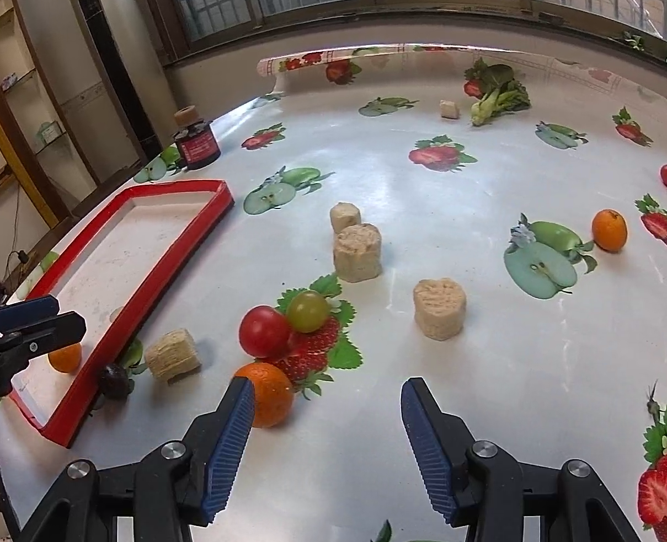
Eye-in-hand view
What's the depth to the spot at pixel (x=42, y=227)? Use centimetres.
155.2 centimetres.
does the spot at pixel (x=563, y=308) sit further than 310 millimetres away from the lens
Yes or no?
No.
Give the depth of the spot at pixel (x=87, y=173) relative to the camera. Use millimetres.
1648 millimetres.
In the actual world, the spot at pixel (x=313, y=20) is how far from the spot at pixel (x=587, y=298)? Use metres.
1.568 metres.
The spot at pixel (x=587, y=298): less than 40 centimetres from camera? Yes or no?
Yes.
